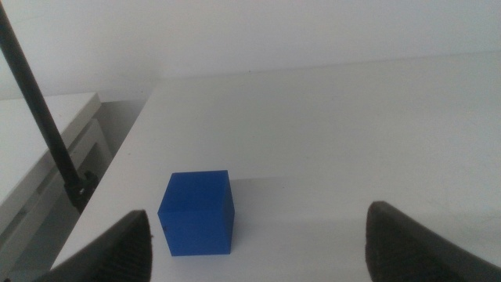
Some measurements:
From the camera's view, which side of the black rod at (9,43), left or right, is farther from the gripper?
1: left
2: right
1: left
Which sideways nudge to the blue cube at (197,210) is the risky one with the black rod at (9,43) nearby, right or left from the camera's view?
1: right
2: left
2: left
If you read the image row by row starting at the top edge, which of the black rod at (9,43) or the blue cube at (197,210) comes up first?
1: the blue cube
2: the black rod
2: the black rod
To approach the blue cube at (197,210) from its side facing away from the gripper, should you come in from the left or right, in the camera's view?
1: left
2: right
1: left
